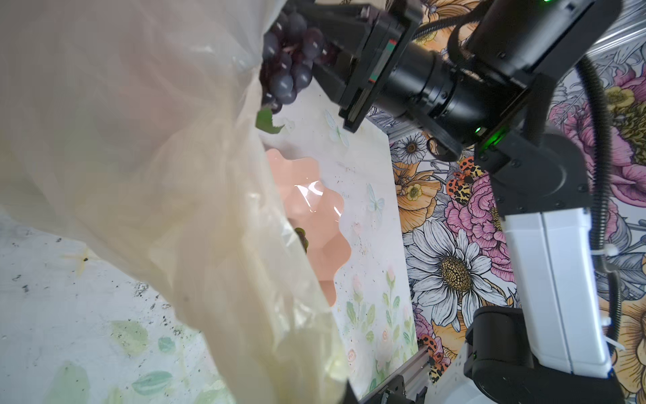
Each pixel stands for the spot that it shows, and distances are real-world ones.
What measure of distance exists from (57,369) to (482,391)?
45.2cm

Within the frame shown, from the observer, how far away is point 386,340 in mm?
590

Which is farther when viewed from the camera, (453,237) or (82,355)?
(453,237)

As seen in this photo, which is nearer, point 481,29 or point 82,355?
point 481,29

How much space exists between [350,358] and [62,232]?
50.3 centimetres

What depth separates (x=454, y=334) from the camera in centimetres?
71.7

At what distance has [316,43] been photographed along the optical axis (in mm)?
174

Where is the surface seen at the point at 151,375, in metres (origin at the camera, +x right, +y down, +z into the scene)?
(-0.178, 0.184, 0.247)

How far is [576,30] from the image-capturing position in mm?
151

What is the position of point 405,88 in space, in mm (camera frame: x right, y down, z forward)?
(76, -84, 191)

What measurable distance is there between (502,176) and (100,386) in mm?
411

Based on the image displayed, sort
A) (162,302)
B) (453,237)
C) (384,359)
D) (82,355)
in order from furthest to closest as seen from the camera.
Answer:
(453,237), (384,359), (162,302), (82,355)

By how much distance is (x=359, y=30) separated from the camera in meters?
0.166

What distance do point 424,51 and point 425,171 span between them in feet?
2.447

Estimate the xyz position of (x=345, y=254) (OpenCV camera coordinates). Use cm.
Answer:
(5.9, 10.8, 43.9)

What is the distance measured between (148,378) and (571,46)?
462 mm

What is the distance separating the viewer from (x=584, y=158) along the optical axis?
171 mm

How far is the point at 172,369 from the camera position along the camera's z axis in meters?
0.261

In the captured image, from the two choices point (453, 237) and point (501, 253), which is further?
point (453, 237)

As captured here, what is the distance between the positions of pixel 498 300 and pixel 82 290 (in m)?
0.901

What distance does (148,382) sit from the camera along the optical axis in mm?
244

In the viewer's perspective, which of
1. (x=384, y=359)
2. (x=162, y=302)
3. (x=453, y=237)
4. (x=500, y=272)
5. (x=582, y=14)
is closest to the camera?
(x=582, y=14)

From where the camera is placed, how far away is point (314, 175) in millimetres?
441
